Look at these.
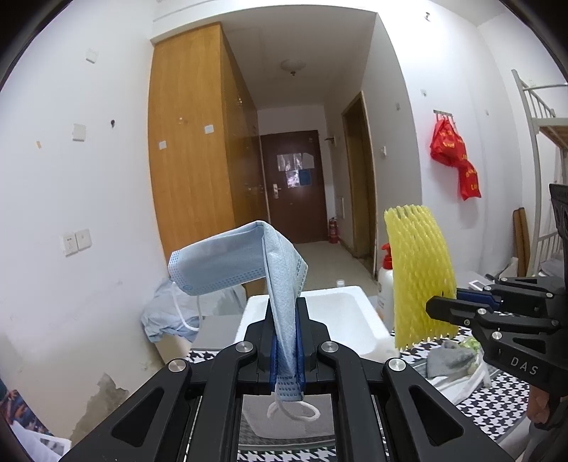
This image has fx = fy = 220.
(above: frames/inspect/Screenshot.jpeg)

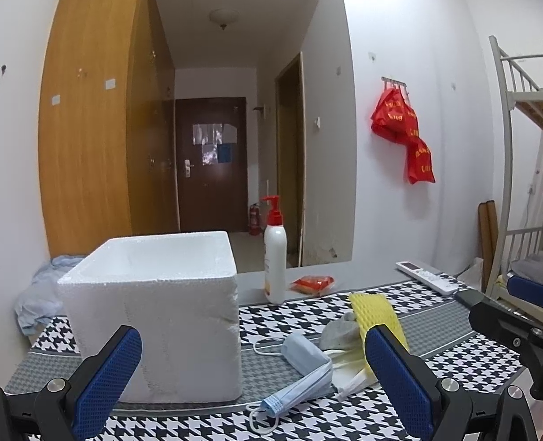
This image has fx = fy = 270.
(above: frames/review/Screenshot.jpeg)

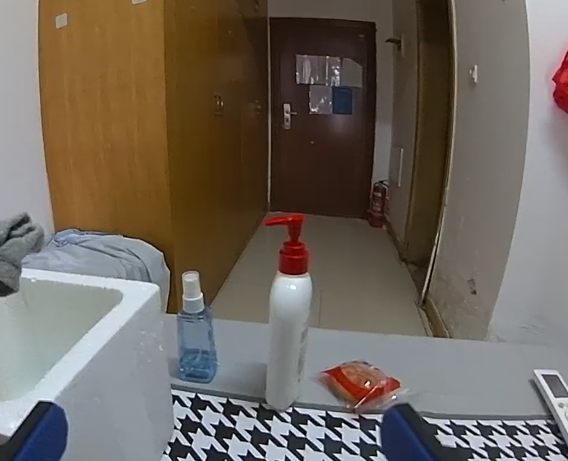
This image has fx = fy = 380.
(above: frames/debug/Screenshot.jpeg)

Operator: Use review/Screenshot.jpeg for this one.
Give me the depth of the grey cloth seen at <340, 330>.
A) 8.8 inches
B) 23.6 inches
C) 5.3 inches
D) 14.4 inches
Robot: D
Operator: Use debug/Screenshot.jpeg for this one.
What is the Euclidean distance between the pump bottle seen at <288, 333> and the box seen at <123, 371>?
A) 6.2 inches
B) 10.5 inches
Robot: A
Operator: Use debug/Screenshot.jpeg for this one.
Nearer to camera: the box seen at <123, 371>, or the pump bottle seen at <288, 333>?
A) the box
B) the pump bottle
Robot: A
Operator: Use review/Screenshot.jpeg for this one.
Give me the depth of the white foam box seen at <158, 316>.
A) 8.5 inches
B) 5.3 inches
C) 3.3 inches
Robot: A
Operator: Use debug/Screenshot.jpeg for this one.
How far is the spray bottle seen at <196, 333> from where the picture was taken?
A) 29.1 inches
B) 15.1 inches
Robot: B
